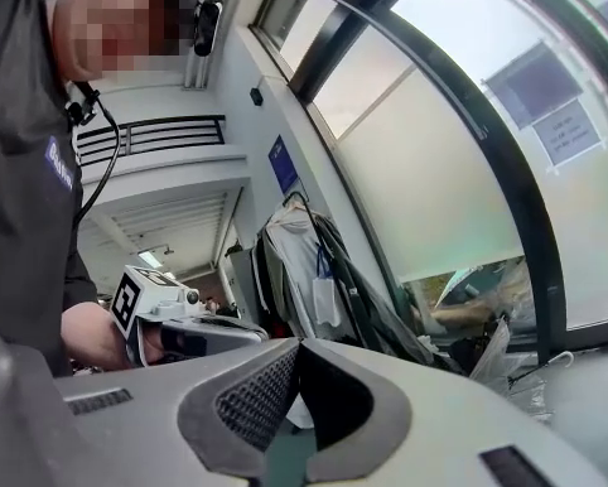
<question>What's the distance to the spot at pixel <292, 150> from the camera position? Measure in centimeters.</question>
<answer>146.8 centimeters</answer>
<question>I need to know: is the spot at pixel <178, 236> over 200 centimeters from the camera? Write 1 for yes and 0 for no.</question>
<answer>1</answer>
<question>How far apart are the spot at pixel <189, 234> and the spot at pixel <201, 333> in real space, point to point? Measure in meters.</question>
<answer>4.351 meters</answer>
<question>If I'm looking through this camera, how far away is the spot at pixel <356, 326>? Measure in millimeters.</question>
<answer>961 millimeters</answer>
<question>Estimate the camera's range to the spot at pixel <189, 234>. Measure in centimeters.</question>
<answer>375.9 centimeters</answer>
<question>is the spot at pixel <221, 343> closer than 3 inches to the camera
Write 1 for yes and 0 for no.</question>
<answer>0</answer>
